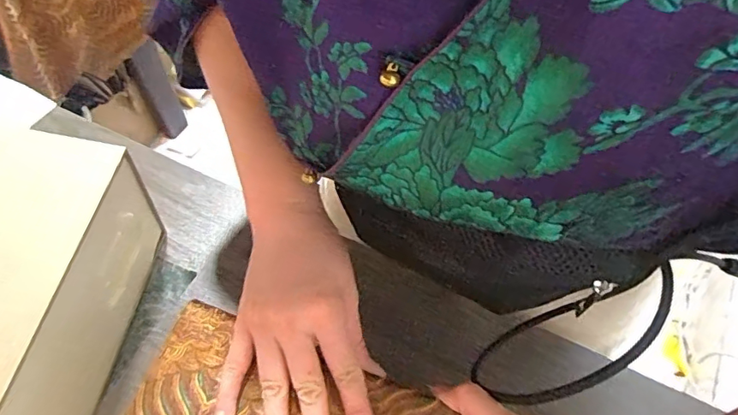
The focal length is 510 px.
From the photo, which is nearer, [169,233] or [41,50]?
[169,233]

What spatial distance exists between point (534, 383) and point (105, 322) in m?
0.429

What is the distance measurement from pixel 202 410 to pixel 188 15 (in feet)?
0.881

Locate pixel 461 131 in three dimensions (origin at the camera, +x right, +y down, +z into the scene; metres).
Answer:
(0.040, -0.034, 0.227)

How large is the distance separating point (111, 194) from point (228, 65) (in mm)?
175

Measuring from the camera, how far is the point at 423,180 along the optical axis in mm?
253

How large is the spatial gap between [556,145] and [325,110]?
11.0 cm

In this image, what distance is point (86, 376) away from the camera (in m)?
0.467

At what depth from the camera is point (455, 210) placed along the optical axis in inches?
10.09

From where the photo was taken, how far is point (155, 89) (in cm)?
142.2

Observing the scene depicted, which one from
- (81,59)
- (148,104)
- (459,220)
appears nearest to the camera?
(459,220)

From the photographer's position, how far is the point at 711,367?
1.142m

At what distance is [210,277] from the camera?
56.3 centimetres

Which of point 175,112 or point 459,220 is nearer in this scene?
point 459,220

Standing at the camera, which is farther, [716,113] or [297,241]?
[297,241]

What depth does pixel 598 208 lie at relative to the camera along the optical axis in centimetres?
23.0

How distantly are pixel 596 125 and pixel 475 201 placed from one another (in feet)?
0.219

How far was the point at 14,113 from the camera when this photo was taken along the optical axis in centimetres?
89.3

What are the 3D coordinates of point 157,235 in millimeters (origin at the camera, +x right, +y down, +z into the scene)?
(-242, 31, 563)

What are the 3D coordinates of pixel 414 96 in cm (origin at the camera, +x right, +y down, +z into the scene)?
(2.0, -5.0, 22.9)

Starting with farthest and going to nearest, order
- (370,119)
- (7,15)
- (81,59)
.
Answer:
(81,59), (7,15), (370,119)

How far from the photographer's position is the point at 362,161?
252 millimetres

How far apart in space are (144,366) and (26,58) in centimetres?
71.5
